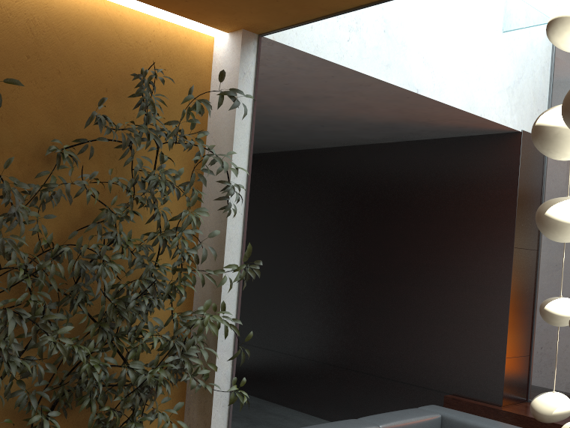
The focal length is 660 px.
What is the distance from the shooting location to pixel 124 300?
125 inches

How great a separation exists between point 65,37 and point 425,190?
13.6 feet

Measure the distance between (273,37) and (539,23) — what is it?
264 cm

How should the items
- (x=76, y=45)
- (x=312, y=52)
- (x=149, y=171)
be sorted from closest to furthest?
(x=76, y=45)
(x=149, y=171)
(x=312, y=52)

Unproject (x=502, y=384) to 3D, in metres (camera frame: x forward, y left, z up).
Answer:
(5.76, -1.89, -1.47)

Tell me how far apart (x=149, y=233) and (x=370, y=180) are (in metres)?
4.05

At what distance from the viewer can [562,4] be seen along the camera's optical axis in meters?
5.28

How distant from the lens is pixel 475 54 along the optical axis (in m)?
5.36

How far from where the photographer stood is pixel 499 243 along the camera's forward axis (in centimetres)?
593

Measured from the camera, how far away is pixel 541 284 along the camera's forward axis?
241 inches

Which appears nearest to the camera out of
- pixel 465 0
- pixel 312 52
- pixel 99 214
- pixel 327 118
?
pixel 99 214

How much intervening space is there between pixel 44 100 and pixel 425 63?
2826mm

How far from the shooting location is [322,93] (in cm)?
503

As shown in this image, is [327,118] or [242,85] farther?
[327,118]

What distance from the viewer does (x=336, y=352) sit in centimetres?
714

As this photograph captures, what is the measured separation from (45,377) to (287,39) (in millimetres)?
2296

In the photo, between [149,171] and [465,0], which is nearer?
[149,171]

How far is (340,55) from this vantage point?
14.0ft

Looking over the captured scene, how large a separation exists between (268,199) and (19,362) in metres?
5.65

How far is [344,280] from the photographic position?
23.5 feet

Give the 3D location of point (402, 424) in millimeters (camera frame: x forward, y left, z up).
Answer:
(4693, -835, -1496)

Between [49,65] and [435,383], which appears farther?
[435,383]

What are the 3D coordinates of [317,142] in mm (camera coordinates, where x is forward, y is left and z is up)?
(7263, -348, 770)
